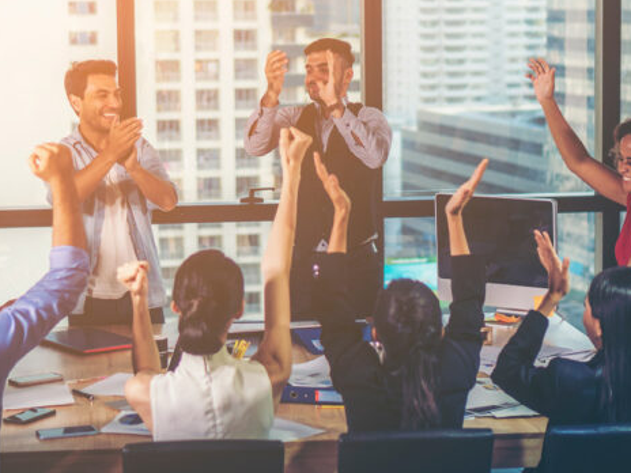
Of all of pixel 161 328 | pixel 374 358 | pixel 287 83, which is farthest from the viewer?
pixel 287 83

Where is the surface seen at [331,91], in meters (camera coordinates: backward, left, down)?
(-4.45, -0.07, -0.61)

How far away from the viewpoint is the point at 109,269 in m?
4.13

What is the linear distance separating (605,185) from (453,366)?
234cm

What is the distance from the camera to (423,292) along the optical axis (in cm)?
244

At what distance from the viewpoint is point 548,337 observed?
3663mm

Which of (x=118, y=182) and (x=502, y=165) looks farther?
(x=502, y=165)

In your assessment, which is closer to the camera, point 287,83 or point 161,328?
point 161,328

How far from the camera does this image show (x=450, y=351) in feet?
8.13

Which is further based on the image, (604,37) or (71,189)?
(604,37)

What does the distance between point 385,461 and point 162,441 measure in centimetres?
46

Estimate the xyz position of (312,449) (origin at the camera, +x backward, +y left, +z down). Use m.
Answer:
(-2.58, 0.01, 0.52)

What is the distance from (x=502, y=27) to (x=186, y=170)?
1797mm

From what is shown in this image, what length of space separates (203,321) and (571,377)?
0.92 meters

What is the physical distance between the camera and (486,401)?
2.89 m

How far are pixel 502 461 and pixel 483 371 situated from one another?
580 mm

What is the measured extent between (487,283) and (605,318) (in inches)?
53.5

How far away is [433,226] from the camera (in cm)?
557

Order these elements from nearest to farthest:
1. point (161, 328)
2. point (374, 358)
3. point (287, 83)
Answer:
point (374, 358)
point (161, 328)
point (287, 83)

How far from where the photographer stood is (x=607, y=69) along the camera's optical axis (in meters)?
5.53

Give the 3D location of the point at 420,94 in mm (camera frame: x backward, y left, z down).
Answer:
(-5503, -545, -736)

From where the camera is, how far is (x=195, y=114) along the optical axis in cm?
537

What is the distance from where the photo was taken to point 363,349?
250 cm
